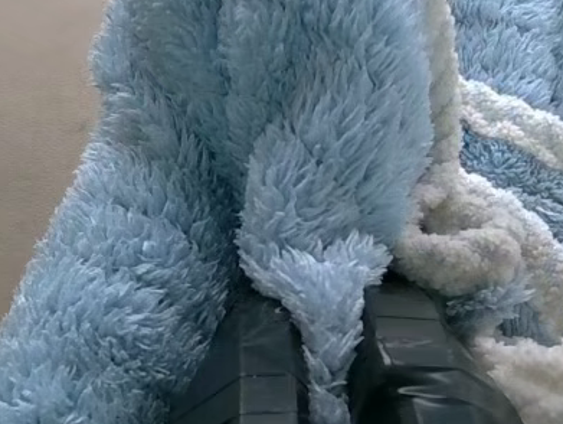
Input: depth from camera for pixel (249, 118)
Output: roughly 79 millimeters
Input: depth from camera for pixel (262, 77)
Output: roughly 77 millimeters
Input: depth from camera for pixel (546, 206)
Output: roughly 112 millimeters
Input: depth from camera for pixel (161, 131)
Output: roughly 87 millimeters
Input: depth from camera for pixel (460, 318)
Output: roughly 80 millimeters
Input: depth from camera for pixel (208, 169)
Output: roughly 86 millimeters
